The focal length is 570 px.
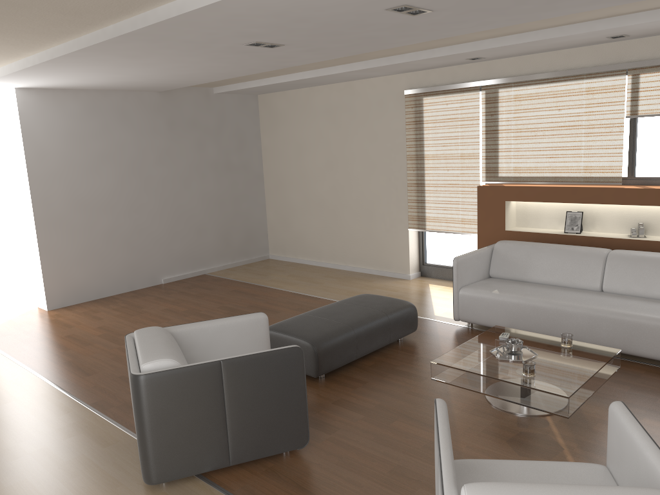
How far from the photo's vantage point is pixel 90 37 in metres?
4.02

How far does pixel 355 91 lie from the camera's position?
731 cm

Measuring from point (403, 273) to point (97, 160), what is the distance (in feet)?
13.2

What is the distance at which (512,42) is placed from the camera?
197 inches

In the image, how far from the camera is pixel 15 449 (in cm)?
351

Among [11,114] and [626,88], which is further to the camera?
[11,114]

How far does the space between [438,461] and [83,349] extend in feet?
13.7

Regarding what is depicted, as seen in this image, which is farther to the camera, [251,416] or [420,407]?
[420,407]

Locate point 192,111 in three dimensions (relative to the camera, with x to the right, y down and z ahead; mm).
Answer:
(-1877, -1860, 7798)

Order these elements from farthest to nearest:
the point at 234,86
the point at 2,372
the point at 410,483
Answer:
the point at 234,86 → the point at 2,372 → the point at 410,483

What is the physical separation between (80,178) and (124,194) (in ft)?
1.88

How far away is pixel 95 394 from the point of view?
4.26 m

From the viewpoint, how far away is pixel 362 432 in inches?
138

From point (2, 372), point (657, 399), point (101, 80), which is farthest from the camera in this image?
point (101, 80)

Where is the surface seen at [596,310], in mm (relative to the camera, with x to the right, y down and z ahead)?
(2061, 486, 4421)

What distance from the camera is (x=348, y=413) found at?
12.3ft

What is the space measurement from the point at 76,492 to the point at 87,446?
502 mm

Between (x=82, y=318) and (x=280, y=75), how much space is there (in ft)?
12.0

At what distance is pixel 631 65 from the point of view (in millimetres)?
5079

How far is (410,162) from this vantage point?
6.89 meters

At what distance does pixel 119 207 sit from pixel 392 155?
347 centimetres

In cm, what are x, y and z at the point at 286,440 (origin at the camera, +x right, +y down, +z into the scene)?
(-24, 108, 320)

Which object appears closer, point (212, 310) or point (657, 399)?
point (657, 399)
